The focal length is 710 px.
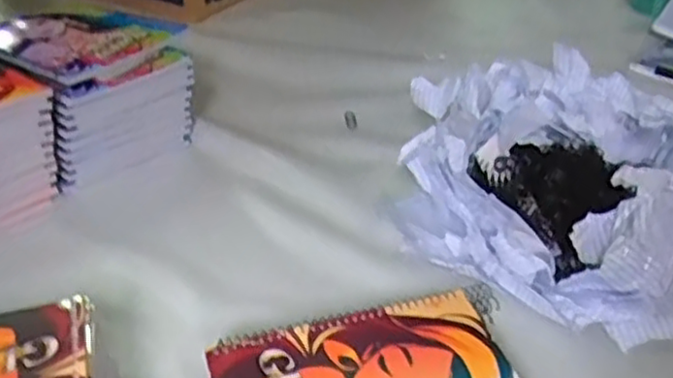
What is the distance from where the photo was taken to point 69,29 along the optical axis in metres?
0.803

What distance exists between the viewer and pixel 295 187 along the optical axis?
737 millimetres

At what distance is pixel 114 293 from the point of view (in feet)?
2.044

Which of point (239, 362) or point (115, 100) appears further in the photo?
point (115, 100)

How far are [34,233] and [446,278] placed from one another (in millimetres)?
393

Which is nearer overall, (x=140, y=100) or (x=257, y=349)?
(x=257, y=349)

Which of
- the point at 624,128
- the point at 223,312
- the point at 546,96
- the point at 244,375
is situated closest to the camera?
the point at 244,375

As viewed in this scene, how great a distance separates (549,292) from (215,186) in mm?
359

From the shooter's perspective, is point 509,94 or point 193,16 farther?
point 193,16

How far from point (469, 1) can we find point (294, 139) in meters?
0.584

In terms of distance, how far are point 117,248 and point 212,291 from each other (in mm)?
115

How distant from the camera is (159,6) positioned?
116.5 centimetres

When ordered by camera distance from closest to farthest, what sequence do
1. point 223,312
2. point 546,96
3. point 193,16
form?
point 223,312 → point 546,96 → point 193,16

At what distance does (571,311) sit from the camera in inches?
22.08

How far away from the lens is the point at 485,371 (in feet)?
1.566

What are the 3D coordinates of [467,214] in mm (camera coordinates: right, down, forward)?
(113, 22, 611)

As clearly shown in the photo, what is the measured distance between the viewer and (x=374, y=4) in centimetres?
141.0

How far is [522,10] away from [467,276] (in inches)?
29.21

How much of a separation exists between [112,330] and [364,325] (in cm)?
21.4

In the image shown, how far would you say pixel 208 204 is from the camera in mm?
726

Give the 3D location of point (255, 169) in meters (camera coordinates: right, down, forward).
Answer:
(-0.088, -0.022, 0.772)

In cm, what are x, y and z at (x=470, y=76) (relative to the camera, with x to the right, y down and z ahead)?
(14.0, -11.8, 73.5)

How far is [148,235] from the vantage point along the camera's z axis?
689 mm
